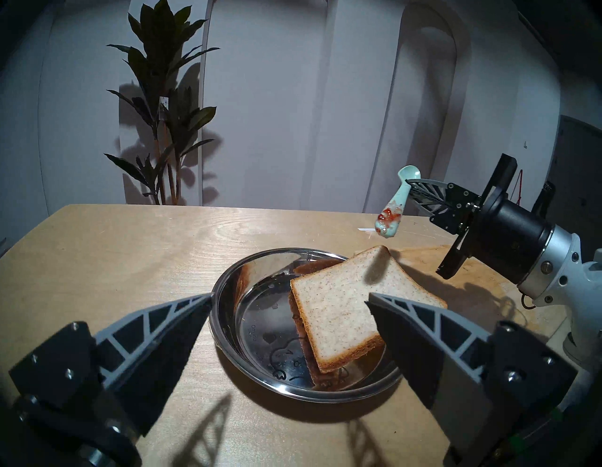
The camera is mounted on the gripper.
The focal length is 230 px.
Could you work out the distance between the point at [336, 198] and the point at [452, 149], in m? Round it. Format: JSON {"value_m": 1.2}
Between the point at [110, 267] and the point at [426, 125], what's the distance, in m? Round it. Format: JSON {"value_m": 2.4}
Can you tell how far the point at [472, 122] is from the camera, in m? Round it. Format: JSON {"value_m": 1.8}
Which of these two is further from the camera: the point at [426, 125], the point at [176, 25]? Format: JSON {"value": "point at [426, 125]"}
